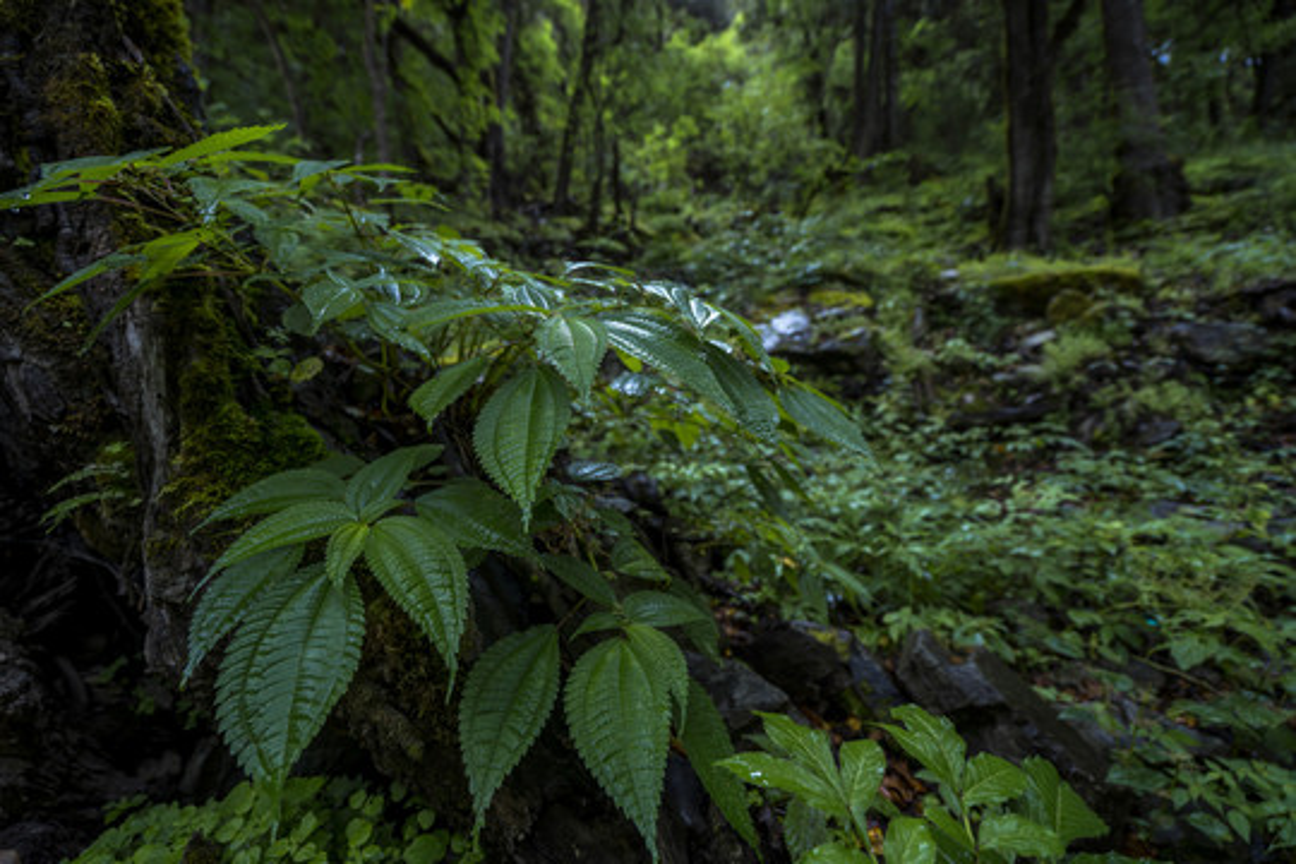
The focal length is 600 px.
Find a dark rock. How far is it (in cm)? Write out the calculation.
Pixel: (999, 711)
Opposite edges: (903, 654), (1105, 776)
Span in the image = sqrt((1105 - 903)**2 + (776 - 654)**2) = 236 px
Physical span ~ 30.3 cm
Distance from the camera = focal length * physical span / span in the image = 600 * 30.3 / 236 = 77.0 cm
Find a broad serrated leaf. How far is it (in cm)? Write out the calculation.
Pixel: (289, 670)
Opposite edges: (243, 769), (327, 579)
Span in the image = sqrt((327 - 243)**2 + (769 - 579)**2) = 208 px
Physical span ~ 12.0 cm
Distance from the camera = focal length * physical span / span in the image = 600 * 12.0 / 208 = 34.6 cm
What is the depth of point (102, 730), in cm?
69.2
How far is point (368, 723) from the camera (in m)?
0.490
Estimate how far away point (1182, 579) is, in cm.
94.1
